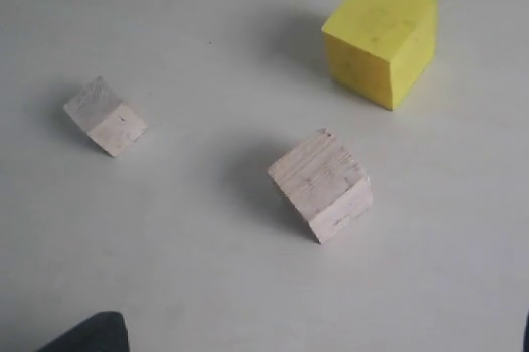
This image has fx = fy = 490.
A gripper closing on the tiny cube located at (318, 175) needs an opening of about 49 millimetres.
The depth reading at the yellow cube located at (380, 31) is 343 millimetres.
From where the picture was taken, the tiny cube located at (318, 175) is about 321 millimetres away.
